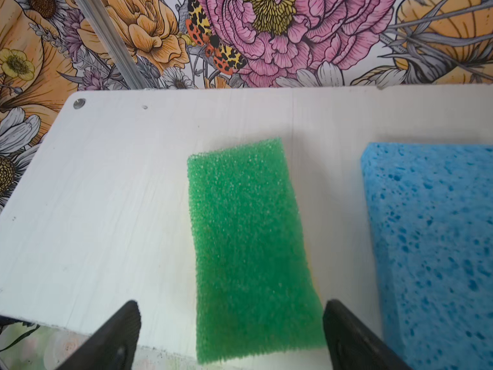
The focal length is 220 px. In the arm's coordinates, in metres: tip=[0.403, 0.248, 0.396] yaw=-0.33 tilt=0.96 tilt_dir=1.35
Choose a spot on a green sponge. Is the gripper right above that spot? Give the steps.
Green sponge: pixel (250, 245)
Going straight down, the gripper lands at: (235, 312)
Offset right in the image ≈ 0.009 m
Offset up in the image ≈ 0.030 m
Image right, in the arm's axes = (cos(yaw), sin(yaw)) = (cos(-0.33), sin(-0.33)) = (0.946, -0.324)
Image up, in the arm's axes = (-sin(yaw), cos(yaw)) = (0.324, 0.946)
Move = offset right × image right + offset up × image up = 0.009 × (0.946, -0.324) + 0.030 × (0.324, 0.946) = (0.018, 0.025) m
New position = tip + move = (0.403, 0.248) + (0.018, 0.025) = (0.421, 0.273) m
Length of the move = √(0.018² + 0.025²) = 0.031 m
Lined up (within 0.02 m)? 0.031 ≥ 0.02, so no
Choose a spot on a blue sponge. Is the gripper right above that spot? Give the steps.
Blue sponge: pixel (451, 245)
Going straight down, the gripper lands at: (235, 312)
Offset right in the image ≈ 0.113 m
Offset up in the image ≈ 0.028 m
Image right, in the arm's axes = (cos(yaw), sin(yaw)) = (cos(-0.33), sin(-0.33)) = (0.946, -0.324)
Image up, in the arm's axes = (-sin(yaw), cos(yaw)) = (0.324, 0.946)
Move = offset right × image right + offset up × image up = 0.113 × (0.946, -0.324) + 0.028 × (0.324, 0.946) = (0.116, -0.010) m
New position = tip + move = (0.403, 0.248) + (0.116, -0.010) = (0.519, 0.238) m
Length of the move = √(0.116² + (-0.010)²) = 0.116 m
Lined up (within 0.02 m)? 0.116 ≥ 0.02, so no
